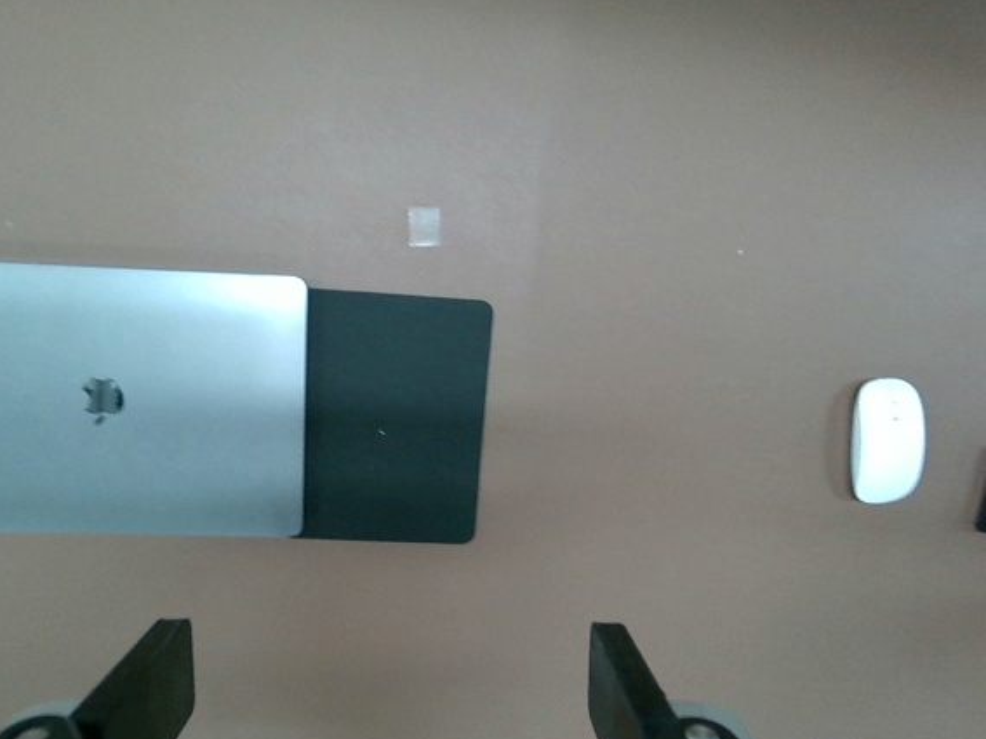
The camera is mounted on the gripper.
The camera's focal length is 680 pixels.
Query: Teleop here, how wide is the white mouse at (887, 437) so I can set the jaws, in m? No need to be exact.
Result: 0.06 metres
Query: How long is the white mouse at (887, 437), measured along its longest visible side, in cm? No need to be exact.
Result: Around 11 centimetres long.
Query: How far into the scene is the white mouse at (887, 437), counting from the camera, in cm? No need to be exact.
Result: Approximately 58 centimetres.
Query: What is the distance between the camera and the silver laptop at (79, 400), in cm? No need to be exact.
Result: 52 centimetres or so.
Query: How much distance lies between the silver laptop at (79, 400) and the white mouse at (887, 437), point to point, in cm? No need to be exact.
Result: I get 67 centimetres.
